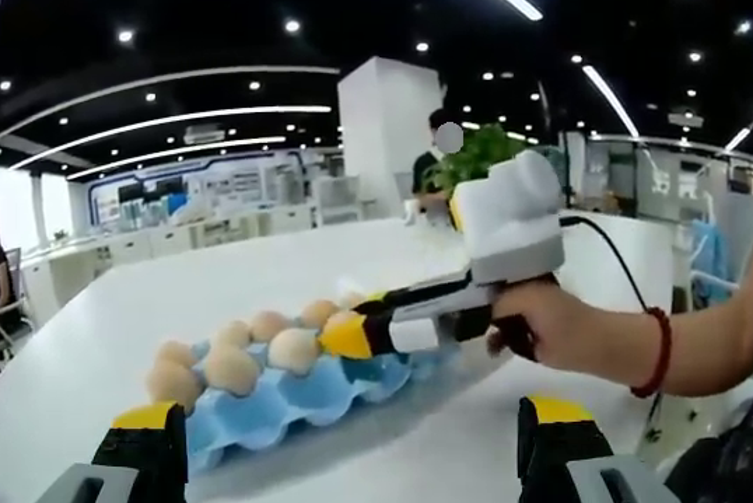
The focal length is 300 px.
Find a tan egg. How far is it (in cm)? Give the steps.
Position in the image: (296, 349)
Endpoints: (272, 341), (317, 357)
Apparent size = √((317 − 272)² + (357 − 341)²) = 48 px
Actual size ≈ 3.6 cm
Distance = focal length × actual size / apparent size = 300 × 3.6 / 48 = 22.5 cm
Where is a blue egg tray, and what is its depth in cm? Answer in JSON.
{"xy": [224, 421], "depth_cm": 16.2}
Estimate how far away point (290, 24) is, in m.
2.412
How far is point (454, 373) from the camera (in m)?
0.237
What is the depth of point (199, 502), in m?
0.120
